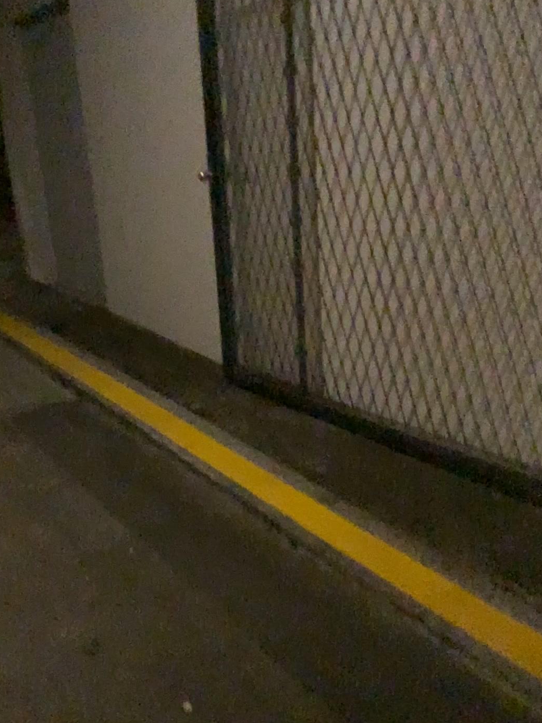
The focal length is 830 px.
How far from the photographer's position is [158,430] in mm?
3871

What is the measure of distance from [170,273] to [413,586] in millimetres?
2937

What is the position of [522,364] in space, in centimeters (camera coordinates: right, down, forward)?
(86, 1, 289)

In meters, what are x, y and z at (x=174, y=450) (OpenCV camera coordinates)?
(-0.43, 0.40, 3.67)

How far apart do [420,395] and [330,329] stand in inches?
22.9

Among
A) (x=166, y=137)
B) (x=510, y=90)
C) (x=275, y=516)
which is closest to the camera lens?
(x=510, y=90)

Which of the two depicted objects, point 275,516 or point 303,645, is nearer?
point 303,645

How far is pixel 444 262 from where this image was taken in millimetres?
3109

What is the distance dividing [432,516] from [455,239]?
3.29 feet

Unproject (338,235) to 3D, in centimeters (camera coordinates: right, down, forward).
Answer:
(29, -54, 357)

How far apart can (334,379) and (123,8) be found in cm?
278

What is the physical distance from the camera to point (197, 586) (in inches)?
104

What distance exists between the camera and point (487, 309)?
2973 millimetres

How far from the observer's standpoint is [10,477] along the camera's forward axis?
354 centimetres

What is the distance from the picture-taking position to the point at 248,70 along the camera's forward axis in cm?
384

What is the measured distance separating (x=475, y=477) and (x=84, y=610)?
1497 millimetres

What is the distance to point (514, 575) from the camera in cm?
256

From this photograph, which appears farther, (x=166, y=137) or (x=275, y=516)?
(x=166, y=137)

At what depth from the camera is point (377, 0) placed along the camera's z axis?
313cm

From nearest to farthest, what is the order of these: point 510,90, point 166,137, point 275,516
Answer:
point 510,90, point 275,516, point 166,137

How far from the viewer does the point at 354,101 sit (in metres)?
3.34

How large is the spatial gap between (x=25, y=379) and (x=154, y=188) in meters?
1.38
